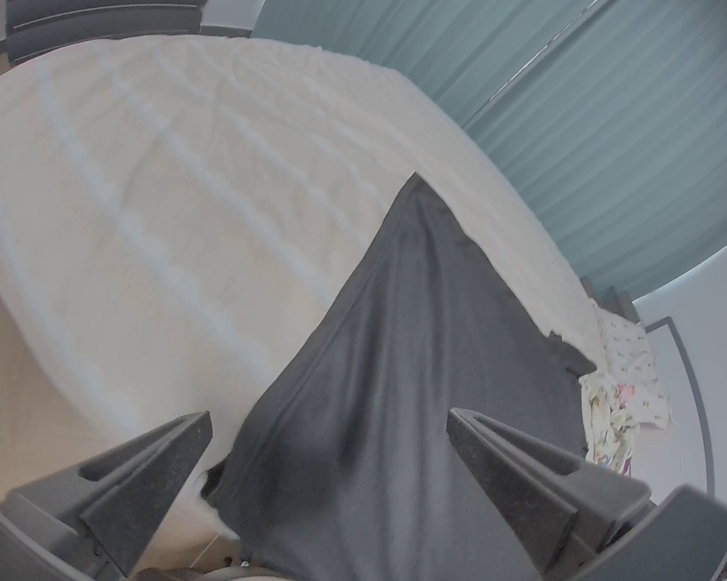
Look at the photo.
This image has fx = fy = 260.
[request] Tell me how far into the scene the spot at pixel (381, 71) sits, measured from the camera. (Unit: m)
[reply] About 0.786 meters.
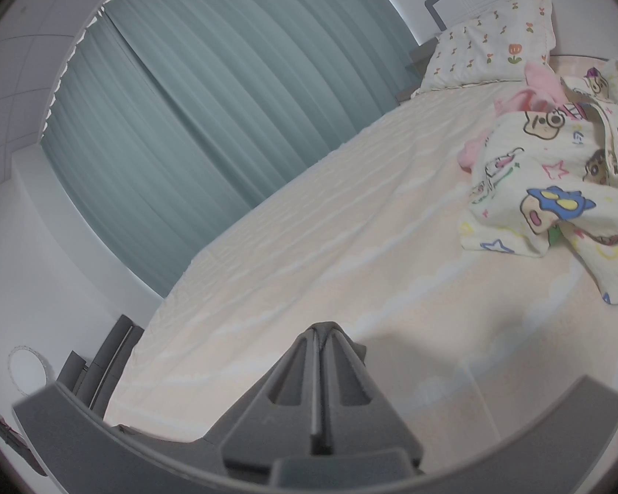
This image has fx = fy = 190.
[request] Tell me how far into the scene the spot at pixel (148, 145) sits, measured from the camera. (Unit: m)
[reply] About 1.073 meters.
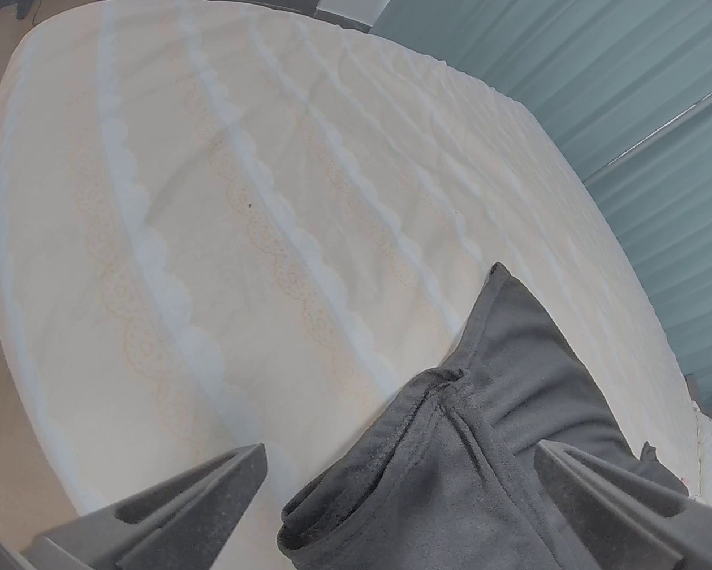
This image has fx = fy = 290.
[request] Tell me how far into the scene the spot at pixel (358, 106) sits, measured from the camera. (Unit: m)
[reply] About 0.289 meters.
